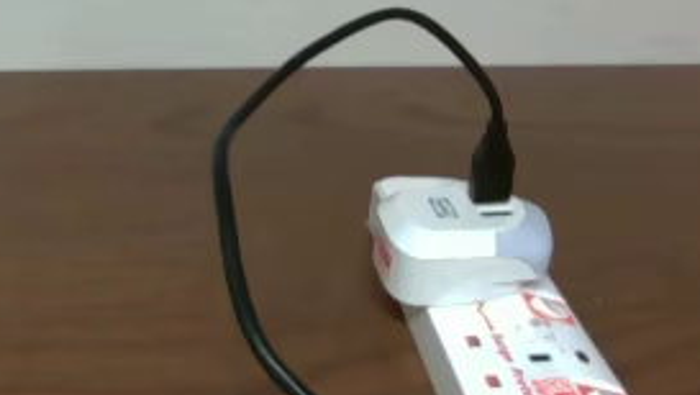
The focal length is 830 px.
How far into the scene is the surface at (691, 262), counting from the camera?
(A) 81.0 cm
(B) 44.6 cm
B
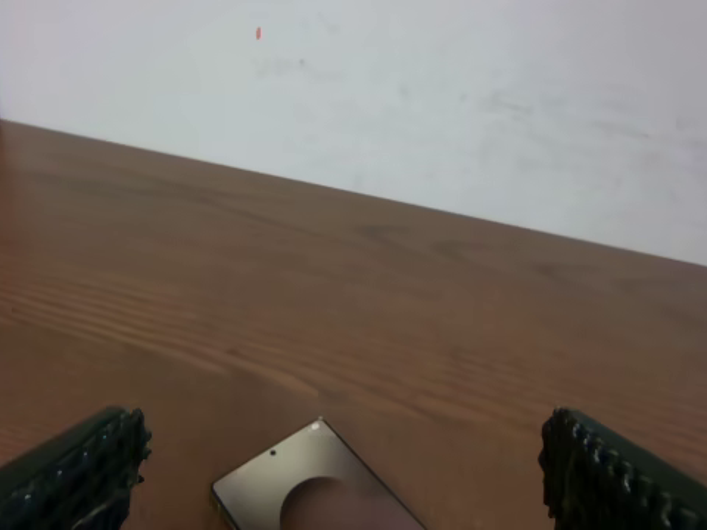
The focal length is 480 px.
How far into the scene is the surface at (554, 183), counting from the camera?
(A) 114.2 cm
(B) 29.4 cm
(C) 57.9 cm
C
